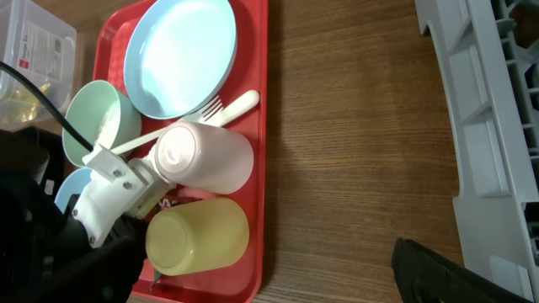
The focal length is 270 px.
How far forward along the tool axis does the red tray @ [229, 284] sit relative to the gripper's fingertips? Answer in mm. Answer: 135 millimeters
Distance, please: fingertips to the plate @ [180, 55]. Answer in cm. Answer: 34.7 centimeters
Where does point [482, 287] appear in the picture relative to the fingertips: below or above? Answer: Below
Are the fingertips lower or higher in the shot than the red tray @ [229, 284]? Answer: Higher
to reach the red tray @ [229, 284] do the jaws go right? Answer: No
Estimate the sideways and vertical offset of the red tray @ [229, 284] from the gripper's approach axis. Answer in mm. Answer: Left 41 millimeters, then down 182 millimeters
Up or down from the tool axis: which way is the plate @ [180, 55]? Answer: Up
